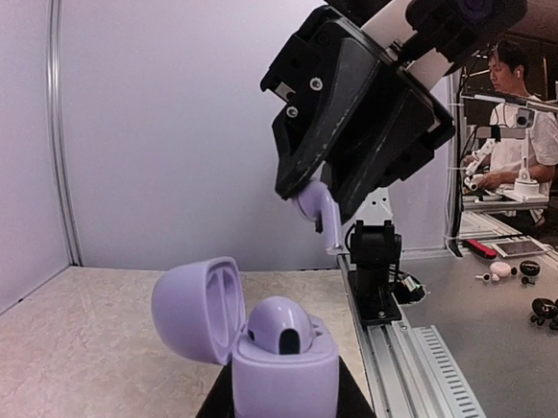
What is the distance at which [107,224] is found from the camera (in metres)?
0.843

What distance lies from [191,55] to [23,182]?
52.1 cm

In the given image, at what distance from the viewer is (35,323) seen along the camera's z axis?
512 millimetres

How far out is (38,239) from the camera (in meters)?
0.721

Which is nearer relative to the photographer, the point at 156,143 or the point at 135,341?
the point at 135,341

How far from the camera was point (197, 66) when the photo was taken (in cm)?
73.2

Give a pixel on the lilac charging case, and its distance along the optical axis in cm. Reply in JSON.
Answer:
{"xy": [283, 378], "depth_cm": 6.7}

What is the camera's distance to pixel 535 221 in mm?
1199

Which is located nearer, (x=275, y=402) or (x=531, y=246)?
(x=275, y=402)

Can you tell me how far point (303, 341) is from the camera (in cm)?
7.3

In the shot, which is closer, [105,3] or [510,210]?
[105,3]

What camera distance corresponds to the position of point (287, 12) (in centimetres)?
69.1

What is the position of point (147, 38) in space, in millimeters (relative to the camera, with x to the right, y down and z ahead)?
(-324, -418, 719)

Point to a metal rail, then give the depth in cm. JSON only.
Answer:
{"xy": [421, 374], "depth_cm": 38.2}

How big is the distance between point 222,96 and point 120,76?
27.8cm

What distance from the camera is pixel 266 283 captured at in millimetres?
695

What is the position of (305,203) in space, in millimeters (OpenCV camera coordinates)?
(10, -2, 120)

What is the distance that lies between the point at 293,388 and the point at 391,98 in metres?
0.138

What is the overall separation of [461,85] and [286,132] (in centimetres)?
71.1
